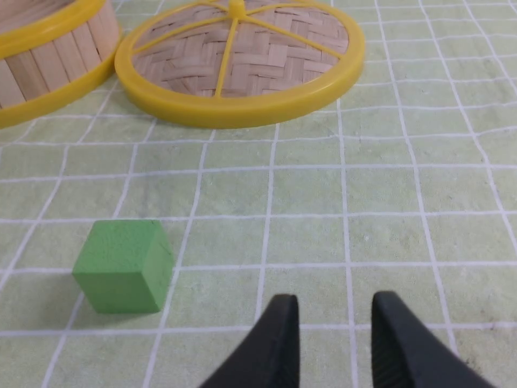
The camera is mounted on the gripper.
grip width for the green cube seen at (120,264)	5.2 cm
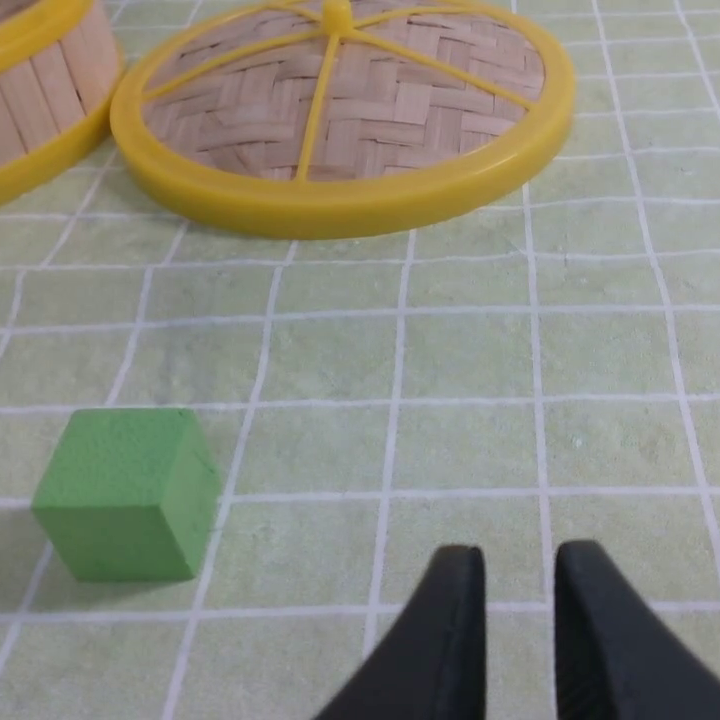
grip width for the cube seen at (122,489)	5.2 cm
